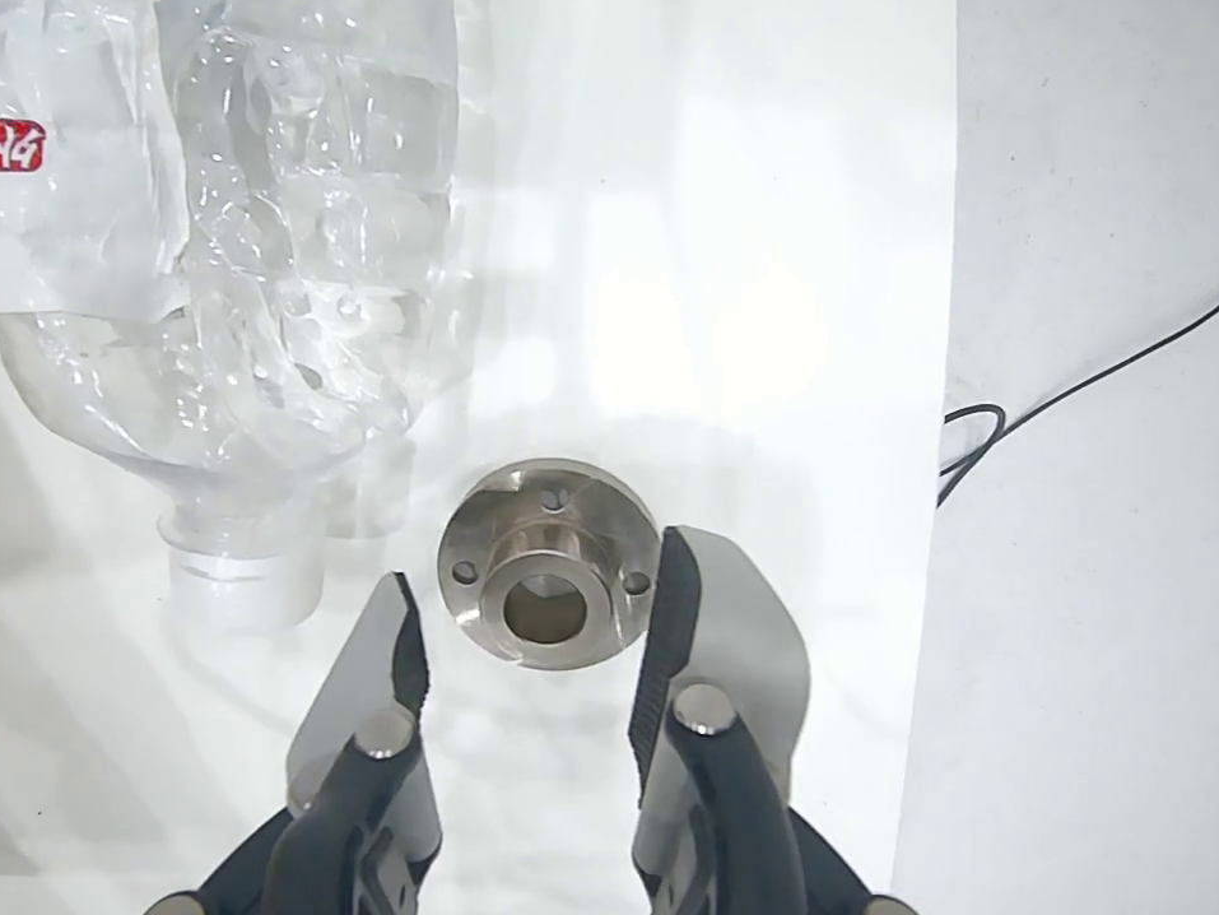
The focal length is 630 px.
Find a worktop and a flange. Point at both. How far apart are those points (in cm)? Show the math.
Worktop: at (720, 258), depth: about 12.3 cm
Flange: at (525, 533), depth: about 13.9 cm
Offset in the image plane: about 6.8 cm
Depth offset = 13.9 - 12.3 = 1.6 cm
Total distance = sqrt(offset in the image plane^2 + depth offset^2) = sqrt(6.8^2 + 1.6^2) = 7.0 cm
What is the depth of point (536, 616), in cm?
14.1
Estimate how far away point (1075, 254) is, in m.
0.643
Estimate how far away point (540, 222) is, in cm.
12.2
